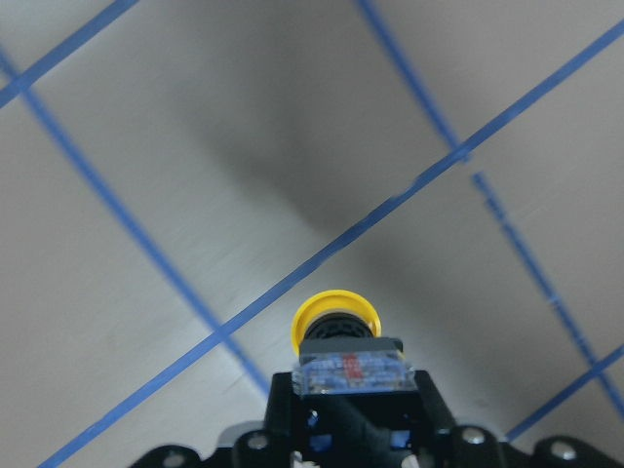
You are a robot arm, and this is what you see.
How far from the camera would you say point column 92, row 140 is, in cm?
34.0
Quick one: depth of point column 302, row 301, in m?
0.374
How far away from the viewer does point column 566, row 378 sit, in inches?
16.2
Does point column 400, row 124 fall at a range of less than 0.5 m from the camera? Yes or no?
Yes.
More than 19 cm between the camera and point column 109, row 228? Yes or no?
Yes.
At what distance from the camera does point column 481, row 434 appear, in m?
0.112
